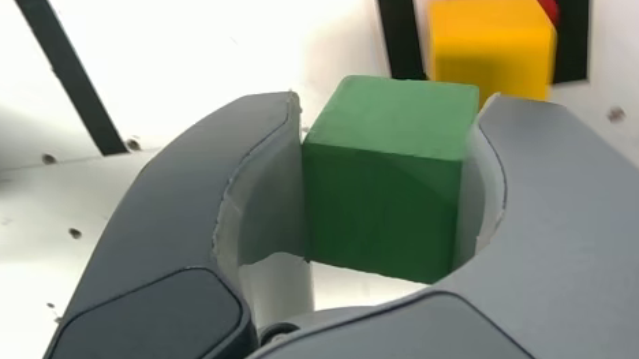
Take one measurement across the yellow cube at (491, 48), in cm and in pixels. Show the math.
Physical span ≈ 4.1 cm
Edge pixels: (431, 50), (555, 46)
Apparent span = √((555 − 431)² + (50 − 46)²) = 124 px
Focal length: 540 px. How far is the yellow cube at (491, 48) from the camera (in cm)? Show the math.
Depth = focal length × physical span ÷ apparent span = 540 × 4.1 ÷ 124 = 17.9 cm
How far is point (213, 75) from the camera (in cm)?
29.7
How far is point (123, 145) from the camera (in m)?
0.334
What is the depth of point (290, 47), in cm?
28.1
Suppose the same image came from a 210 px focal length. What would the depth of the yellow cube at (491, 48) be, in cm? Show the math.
Depth = focal length × physical span ÷ apparent span = 210 × 4.1 ÷ 124 = 6.9 cm
